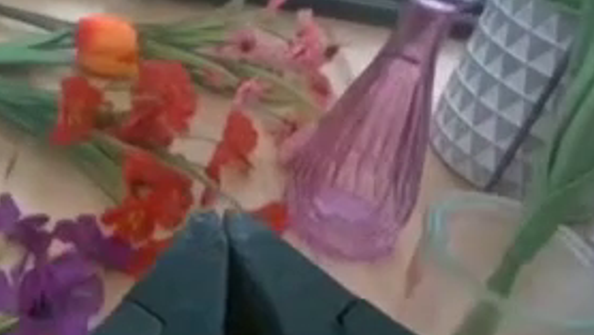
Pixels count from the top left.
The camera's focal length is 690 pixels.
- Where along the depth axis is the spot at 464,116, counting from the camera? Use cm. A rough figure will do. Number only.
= 48
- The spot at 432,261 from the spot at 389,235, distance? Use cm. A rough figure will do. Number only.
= 20
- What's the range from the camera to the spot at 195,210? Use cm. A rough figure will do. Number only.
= 37
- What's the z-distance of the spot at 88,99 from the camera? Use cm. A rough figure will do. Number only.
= 34
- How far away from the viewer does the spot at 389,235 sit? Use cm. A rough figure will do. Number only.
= 39
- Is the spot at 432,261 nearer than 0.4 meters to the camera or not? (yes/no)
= Yes
